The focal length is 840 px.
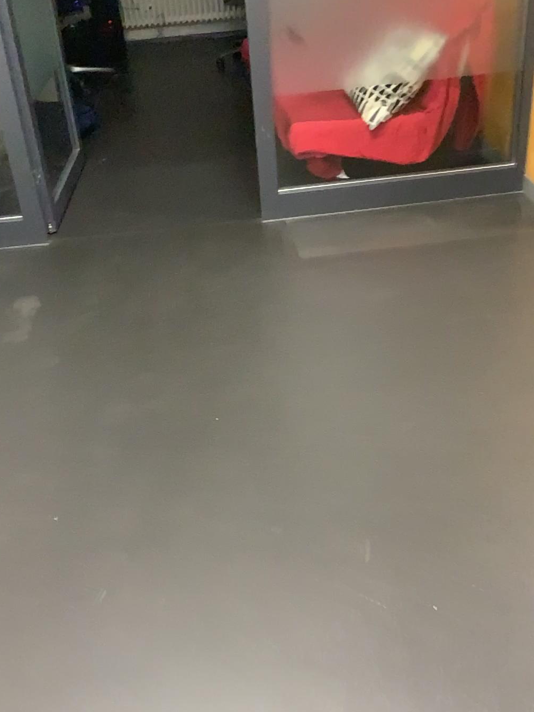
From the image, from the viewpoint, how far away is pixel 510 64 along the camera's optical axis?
3.43 meters

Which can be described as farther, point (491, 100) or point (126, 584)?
point (491, 100)

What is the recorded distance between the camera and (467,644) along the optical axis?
1.67 meters

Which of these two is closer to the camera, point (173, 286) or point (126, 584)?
point (126, 584)

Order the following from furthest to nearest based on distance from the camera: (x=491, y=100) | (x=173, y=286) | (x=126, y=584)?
(x=491, y=100)
(x=173, y=286)
(x=126, y=584)

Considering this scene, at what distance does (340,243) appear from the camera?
10.8 feet

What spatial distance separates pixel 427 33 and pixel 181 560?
236 centimetres

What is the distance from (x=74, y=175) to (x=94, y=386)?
190 centimetres

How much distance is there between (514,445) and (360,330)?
28.2 inches

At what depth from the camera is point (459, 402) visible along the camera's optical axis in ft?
7.72

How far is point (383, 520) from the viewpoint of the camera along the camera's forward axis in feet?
6.49

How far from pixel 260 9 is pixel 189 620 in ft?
7.53

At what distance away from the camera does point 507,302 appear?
2808mm

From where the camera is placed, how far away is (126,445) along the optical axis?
2296 mm

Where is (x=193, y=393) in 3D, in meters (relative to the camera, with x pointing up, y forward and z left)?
(-0.11, 2.49, 0.22)

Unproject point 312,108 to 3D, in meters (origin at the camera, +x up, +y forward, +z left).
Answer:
(1.02, 3.46, -0.19)

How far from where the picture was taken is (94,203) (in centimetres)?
381

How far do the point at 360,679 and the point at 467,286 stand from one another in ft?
5.42

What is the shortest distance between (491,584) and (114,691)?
2.63 feet

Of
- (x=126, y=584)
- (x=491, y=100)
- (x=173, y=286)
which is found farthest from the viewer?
(x=491, y=100)

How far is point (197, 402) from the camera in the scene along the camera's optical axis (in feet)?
8.04

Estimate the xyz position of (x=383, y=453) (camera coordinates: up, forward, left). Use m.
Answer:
(-0.25, 2.19, -0.30)
